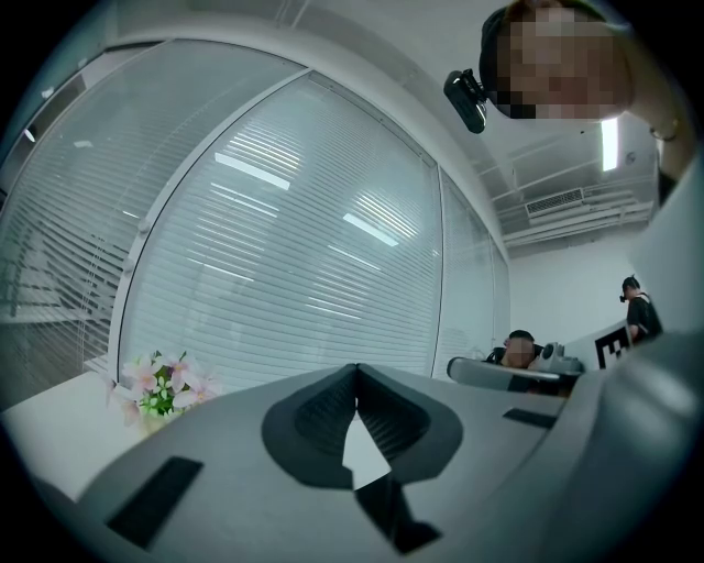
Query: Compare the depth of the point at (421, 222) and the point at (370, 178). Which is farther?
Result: point at (421, 222)
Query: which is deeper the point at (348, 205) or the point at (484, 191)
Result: point at (484, 191)
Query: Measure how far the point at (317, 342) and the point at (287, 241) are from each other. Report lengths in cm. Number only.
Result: 29.6
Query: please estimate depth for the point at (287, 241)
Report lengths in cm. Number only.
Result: 42.9
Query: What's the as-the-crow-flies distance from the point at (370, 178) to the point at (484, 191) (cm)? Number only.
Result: 236.6
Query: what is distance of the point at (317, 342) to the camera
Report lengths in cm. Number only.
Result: 45.0
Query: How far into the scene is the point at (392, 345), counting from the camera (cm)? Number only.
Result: 59.9
